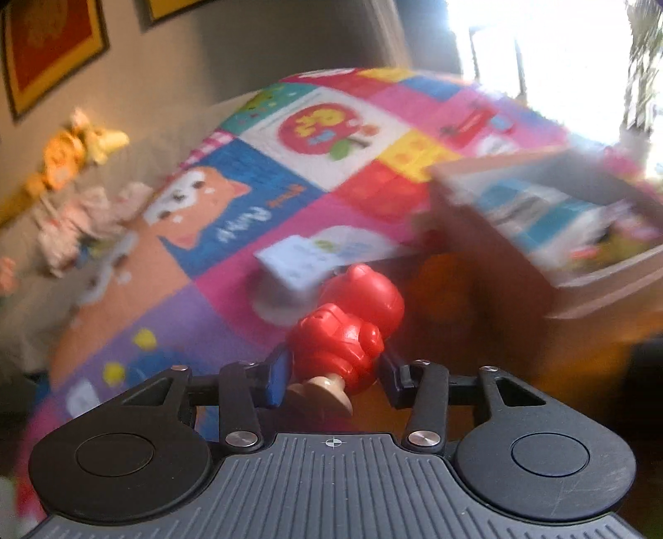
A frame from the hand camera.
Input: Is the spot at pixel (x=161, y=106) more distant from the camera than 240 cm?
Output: no
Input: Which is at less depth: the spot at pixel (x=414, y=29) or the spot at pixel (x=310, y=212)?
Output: the spot at pixel (x=310, y=212)
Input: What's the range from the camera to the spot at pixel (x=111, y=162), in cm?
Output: 91.9 cm
